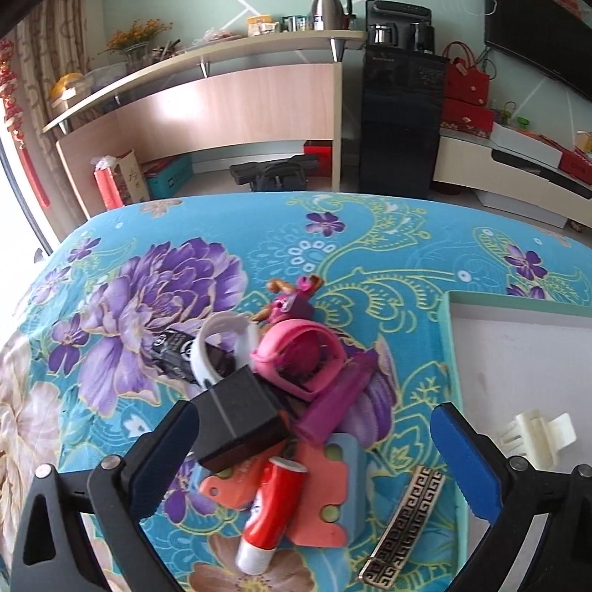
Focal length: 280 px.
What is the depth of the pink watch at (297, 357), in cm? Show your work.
Physical size ~ 4.6 cm
Opposite edges: (278, 387), (321, 324)
Size in pixels = sqrt((321 - 278)**2 + (387 - 324)**2) = 76 px
Distance from the camera = focal length * physical size / size in pixels = 280 * 4.6 / 76 = 16.9 cm
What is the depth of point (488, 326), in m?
0.212
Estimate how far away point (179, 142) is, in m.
1.138
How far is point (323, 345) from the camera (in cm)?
19.1
